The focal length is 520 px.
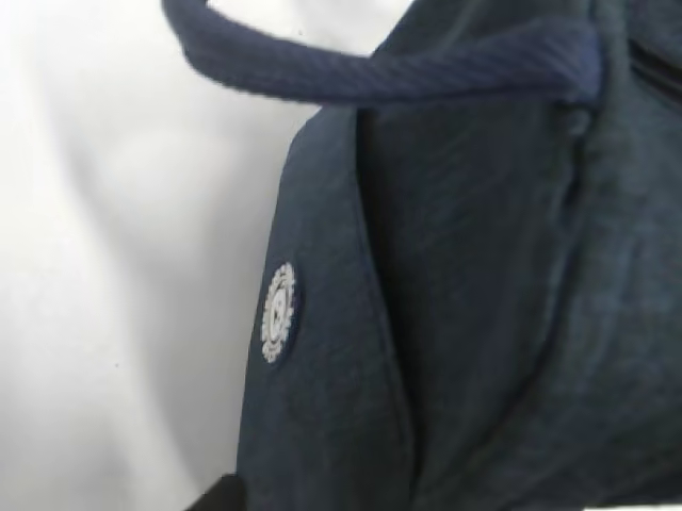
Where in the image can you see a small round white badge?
(278, 313)

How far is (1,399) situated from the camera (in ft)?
0.597
